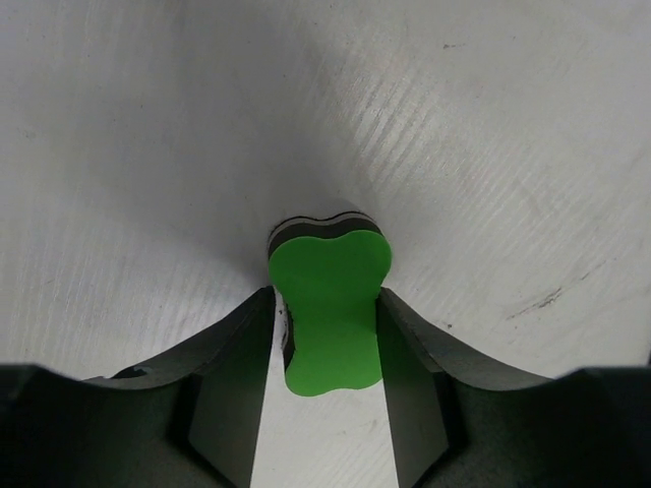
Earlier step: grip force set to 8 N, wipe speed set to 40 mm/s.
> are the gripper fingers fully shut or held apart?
held apart
> I need to know: is pixel 454,354 nearer the camera than the eraser at 328,315 is? (yes/no)
Yes
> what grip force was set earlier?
8 N
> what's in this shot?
A black two-finger gripper is around a green-topped, wavy-edged block with dark and grey layers, over a scuffed pale surface.
